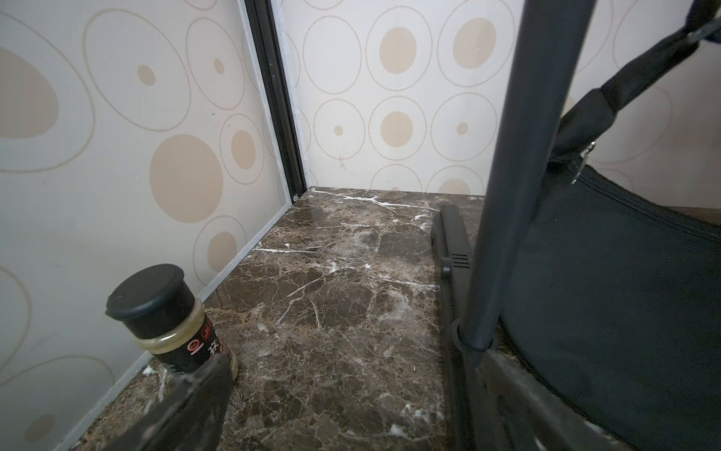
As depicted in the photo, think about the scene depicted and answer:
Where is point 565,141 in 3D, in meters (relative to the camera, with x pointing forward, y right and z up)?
(0.178, 0.147, 0.055)

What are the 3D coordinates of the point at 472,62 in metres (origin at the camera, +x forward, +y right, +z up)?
(0.380, 0.174, 0.228)

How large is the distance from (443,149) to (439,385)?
365 millimetres

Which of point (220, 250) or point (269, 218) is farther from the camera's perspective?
point (269, 218)

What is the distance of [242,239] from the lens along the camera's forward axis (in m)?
0.43

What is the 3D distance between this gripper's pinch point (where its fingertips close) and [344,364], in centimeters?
13.5

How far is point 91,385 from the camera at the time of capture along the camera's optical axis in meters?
0.24

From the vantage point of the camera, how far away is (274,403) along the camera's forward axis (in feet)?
0.64

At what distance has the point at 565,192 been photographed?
21.1 centimetres

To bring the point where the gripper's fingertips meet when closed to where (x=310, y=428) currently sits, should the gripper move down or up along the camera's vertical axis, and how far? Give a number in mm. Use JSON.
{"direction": "down", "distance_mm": 85}

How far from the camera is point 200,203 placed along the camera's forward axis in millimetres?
343

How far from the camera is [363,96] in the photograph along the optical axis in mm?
442

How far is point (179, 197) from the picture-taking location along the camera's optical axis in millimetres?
312

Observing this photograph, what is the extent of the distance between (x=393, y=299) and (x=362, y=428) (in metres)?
0.11

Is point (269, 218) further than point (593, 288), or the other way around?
point (269, 218)

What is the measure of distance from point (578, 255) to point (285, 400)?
25.5 centimetres

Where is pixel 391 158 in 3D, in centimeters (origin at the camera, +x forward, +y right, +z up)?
(48.4, 6.4, 12.0)

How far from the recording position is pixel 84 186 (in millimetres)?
224

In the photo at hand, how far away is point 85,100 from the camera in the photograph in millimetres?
221

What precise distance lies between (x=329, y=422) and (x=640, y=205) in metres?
0.29

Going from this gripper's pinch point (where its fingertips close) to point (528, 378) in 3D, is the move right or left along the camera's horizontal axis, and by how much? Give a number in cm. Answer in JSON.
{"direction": "right", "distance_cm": 5.2}

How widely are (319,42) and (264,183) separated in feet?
0.80

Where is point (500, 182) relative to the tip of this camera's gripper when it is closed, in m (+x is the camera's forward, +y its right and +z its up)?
(0.019, 0.064, 0.068)

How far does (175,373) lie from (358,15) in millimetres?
467

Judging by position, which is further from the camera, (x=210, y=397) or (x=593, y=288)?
(x=593, y=288)

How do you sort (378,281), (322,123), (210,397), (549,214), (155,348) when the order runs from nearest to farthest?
(210,397) < (155,348) < (549,214) < (378,281) < (322,123)

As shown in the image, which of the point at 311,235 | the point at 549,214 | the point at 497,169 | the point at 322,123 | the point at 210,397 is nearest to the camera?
the point at 210,397
